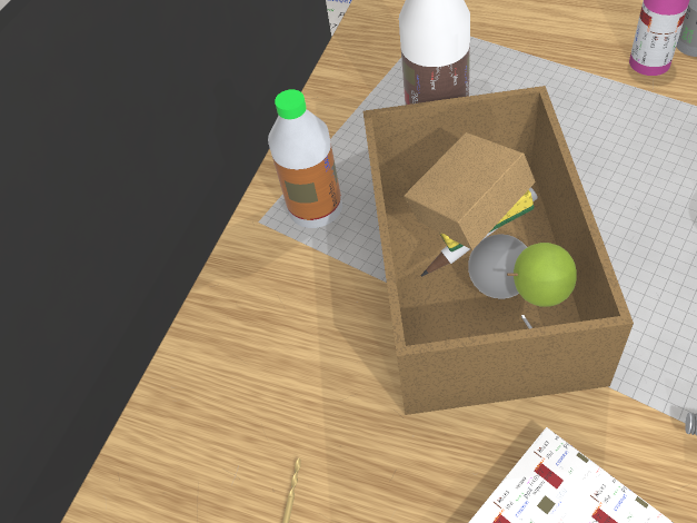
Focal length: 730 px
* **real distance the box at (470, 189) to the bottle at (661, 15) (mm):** 400
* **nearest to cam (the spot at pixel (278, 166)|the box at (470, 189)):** box at (470, 189)
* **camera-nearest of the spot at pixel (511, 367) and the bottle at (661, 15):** spot at pixel (511, 367)
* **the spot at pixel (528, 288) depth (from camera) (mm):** 681
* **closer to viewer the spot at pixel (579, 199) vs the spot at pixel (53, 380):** spot at pixel (579, 199)
